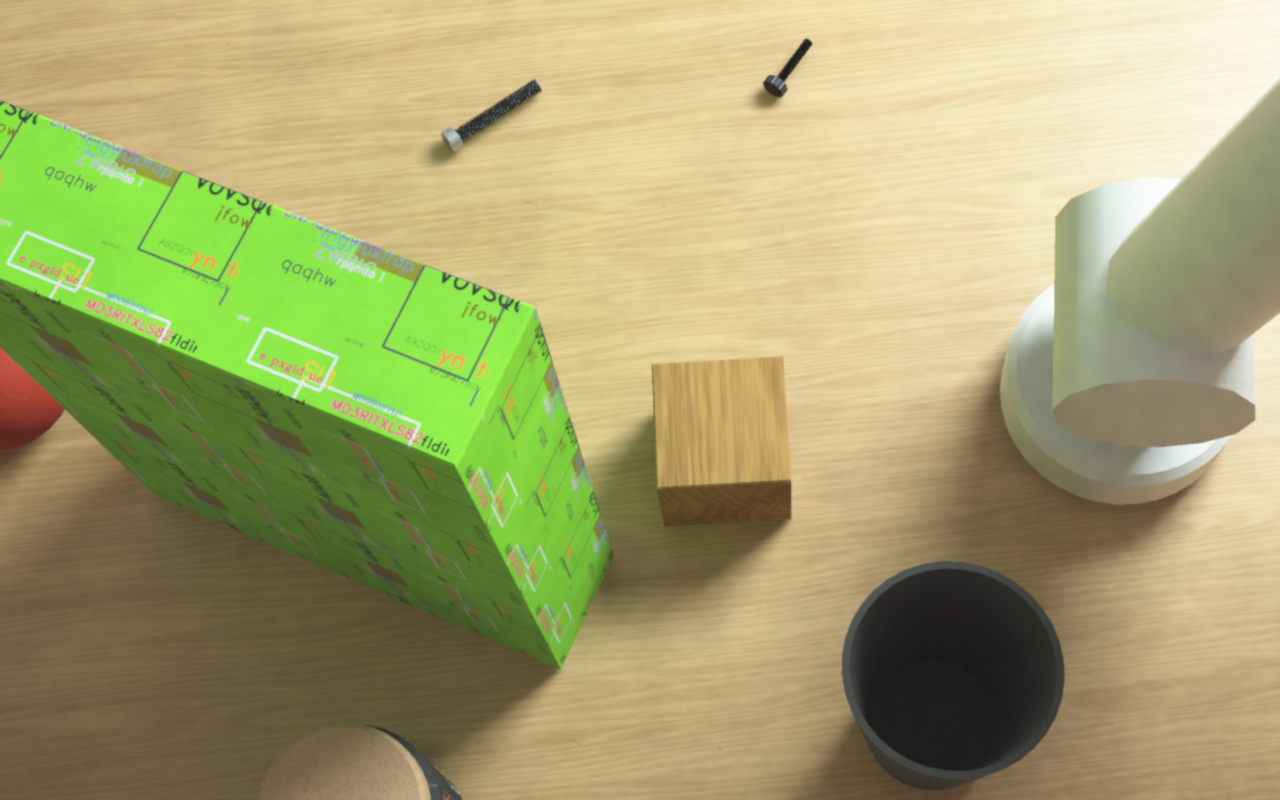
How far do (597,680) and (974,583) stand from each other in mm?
186

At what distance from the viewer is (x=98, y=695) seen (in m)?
0.855

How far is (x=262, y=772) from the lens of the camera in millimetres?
838

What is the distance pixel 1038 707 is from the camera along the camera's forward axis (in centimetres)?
73.7

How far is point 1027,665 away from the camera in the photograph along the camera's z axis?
2.484ft

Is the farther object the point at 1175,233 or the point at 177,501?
the point at 177,501

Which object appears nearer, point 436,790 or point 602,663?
point 436,790

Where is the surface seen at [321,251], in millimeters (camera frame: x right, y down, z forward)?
(-101, -47, 602)

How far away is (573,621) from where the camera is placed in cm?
82.9

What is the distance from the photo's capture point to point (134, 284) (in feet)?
1.977

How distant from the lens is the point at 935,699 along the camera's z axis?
2.701 feet

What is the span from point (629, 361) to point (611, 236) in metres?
0.065

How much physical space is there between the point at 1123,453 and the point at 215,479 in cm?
38.5

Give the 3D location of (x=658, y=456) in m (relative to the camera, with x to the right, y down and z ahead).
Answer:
(0.008, 0.024, 0.814)

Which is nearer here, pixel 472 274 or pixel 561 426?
pixel 561 426

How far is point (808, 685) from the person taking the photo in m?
0.834

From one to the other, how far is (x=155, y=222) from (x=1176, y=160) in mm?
511
